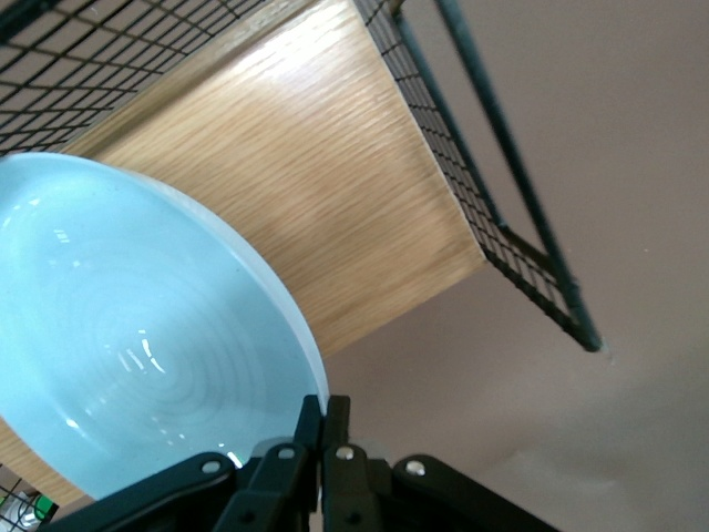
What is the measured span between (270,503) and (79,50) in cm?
28.5

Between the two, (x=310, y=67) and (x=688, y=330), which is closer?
(x=310, y=67)

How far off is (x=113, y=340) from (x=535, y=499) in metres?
0.530

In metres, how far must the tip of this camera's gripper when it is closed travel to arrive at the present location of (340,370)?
0.266

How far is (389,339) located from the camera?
1.373 feet

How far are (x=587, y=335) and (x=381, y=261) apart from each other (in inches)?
3.98

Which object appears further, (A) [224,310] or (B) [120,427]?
(B) [120,427]

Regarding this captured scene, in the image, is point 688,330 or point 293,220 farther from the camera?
point 688,330

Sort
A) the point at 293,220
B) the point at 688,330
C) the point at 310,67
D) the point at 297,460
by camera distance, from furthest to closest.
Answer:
the point at 688,330 → the point at 293,220 → the point at 310,67 → the point at 297,460

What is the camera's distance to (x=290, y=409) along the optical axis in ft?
0.568

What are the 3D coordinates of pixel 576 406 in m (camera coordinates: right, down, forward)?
(0.243, 0.153, 0.471)

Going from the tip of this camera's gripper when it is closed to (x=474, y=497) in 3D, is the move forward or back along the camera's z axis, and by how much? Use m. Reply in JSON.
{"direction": "back", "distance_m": 0.065}

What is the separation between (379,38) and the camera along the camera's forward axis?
193mm

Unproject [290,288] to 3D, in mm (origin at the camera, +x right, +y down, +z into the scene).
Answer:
(-34, 11, 219)

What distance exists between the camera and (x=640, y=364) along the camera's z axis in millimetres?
458

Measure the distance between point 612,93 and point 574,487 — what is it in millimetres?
447

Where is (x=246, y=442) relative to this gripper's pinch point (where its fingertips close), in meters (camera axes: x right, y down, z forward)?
(-0.038, 0.018, 0.025)

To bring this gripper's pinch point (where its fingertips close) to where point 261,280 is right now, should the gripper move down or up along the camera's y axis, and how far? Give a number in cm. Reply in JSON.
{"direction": "up", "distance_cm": 5.6}

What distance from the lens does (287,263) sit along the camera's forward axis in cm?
21.4

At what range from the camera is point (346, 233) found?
0.210 metres

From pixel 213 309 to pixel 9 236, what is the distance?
8.4 centimetres

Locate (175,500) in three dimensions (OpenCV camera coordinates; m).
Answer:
(-0.042, 0.054, 0.098)

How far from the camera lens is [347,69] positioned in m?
0.183

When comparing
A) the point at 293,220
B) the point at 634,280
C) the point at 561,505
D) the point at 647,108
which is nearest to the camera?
the point at 293,220

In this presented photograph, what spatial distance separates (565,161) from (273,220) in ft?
0.930

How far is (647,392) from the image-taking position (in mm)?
474

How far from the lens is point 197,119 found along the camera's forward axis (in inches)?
7.30
